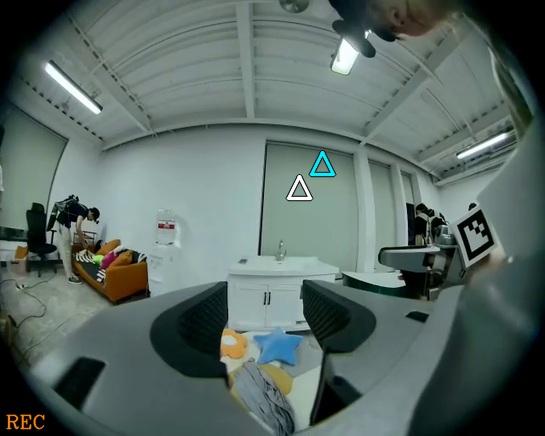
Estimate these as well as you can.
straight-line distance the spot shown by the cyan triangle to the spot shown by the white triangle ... 0.61 m
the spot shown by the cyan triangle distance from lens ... 1.86 m
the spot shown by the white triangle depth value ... 1.78 m
